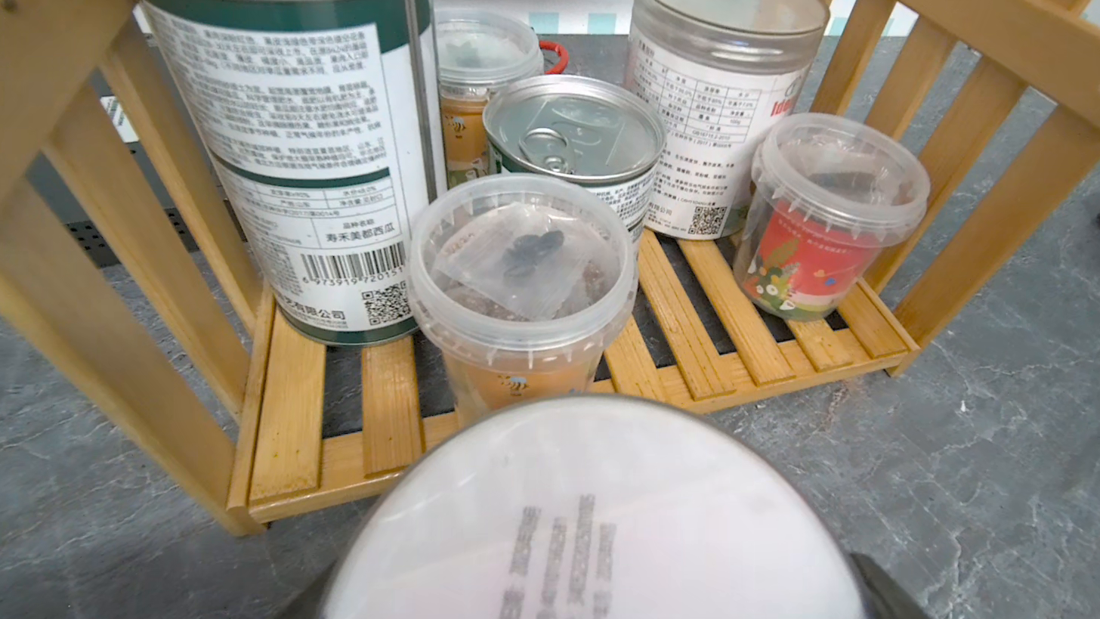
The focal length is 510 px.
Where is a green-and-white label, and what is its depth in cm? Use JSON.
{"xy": [298, 123], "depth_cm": 13.2}
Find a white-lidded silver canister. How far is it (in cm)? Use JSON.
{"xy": [597, 601], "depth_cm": 7.1}
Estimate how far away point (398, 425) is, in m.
0.18
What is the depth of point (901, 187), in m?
0.21
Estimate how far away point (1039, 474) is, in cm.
22.8
